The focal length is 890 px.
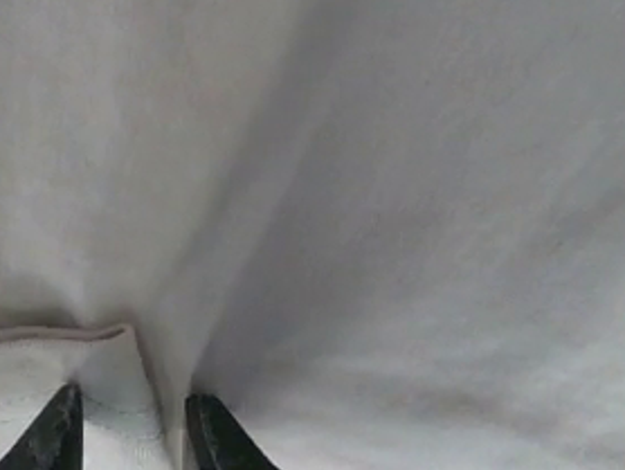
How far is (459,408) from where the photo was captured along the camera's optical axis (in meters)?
0.139

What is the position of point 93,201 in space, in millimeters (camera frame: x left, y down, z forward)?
(31, -5, 123)

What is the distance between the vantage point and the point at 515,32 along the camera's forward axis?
10.2 cm

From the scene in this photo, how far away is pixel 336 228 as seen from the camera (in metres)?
0.121

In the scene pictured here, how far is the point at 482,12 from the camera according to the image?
101 millimetres

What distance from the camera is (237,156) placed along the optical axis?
116 millimetres

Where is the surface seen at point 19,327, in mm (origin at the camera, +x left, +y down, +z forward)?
(49, 15, 141)

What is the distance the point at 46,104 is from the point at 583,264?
7.2 cm

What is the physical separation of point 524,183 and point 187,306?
0.171 ft

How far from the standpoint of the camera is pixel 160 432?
15.4cm

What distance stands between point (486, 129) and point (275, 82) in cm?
2.5

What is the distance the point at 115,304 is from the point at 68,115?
3.3 cm

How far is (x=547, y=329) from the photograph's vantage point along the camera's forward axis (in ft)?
0.417

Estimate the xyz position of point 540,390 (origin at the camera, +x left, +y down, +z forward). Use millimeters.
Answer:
(-33, 23, 135)

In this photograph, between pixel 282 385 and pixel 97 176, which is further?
pixel 282 385

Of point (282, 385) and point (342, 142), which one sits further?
point (282, 385)

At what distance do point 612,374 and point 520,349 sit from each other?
0.043ft

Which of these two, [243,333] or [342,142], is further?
[243,333]

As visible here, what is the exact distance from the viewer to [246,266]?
0.127 m

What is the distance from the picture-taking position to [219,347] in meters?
0.139
